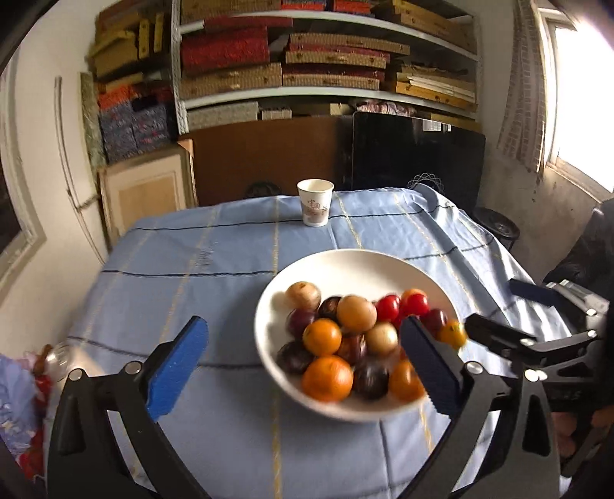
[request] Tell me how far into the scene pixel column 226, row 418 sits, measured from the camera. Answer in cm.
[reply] 19.6 cm.
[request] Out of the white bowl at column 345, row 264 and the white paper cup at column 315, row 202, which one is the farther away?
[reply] The white paper cup.
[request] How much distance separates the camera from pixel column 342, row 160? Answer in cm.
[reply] 122.8 cm.
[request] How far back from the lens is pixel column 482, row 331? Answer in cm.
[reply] 10.8 cm.
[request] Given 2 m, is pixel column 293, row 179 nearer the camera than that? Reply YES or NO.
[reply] YES.
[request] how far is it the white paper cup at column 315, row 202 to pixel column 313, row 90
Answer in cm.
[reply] 94.1 cm.
